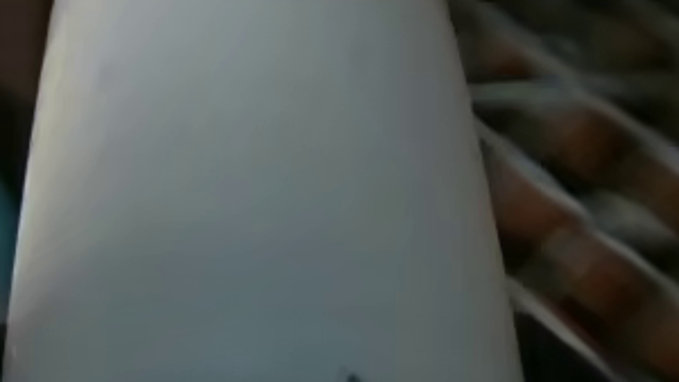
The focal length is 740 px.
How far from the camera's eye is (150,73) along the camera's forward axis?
0.085 m

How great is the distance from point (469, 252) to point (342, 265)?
19mm

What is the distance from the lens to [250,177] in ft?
0.255

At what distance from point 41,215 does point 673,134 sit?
0.263m

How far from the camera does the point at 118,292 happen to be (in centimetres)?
7.3

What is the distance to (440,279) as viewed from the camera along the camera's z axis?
3.20 inches

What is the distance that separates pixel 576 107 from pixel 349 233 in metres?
0.242

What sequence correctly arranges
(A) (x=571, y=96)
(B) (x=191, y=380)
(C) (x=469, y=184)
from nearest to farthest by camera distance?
1. (B) (x=191, y=380)
2. (C) (x=469, y=184)
3. (A) (x=571, y=96)

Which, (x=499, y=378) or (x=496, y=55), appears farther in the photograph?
(x=496, y=55)

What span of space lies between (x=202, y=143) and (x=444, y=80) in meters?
0.037

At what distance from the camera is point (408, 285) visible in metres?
0.078

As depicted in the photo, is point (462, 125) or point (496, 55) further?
point (496, 55)

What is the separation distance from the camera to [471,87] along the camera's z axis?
30.4cm

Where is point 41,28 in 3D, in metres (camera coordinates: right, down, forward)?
(-0.148, -0.080, 0.345)

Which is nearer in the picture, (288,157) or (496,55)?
(288,157)

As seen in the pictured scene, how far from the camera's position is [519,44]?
0.987 feet

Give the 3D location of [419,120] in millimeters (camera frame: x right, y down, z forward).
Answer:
(10, -9, 92)

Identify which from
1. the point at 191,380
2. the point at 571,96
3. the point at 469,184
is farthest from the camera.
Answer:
the point at 571,96

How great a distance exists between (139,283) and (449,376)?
3.2 centimetres

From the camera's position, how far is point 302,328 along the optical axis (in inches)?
2.79

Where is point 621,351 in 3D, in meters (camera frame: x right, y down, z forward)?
(0.104, 0.059, 0.298)

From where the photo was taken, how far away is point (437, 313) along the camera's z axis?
0.259 feet
